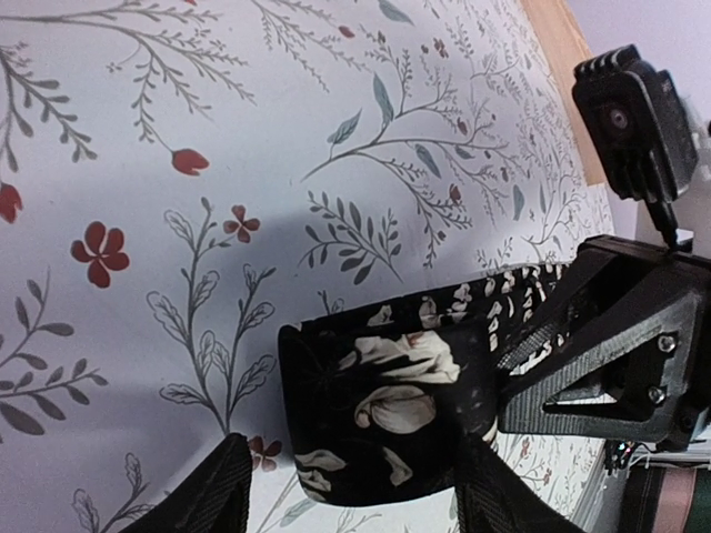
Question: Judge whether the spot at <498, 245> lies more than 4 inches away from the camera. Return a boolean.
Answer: true

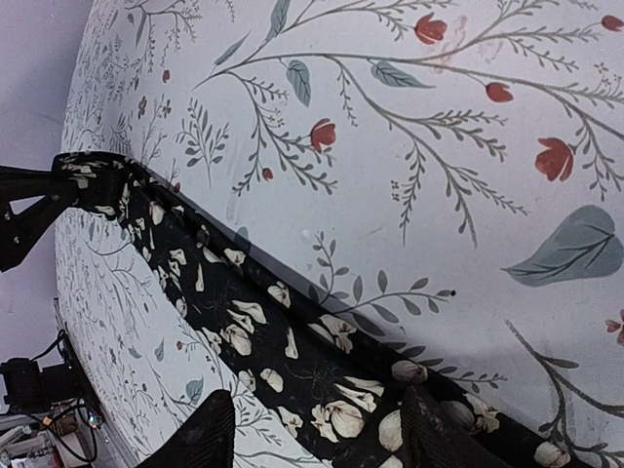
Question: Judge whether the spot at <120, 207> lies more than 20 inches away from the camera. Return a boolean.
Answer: false

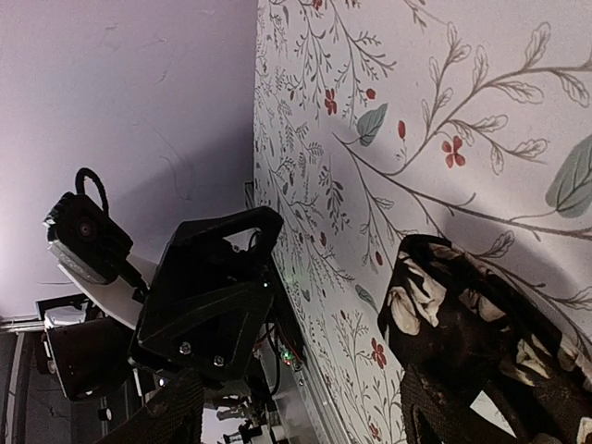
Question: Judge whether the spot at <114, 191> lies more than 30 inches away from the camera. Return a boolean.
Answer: false

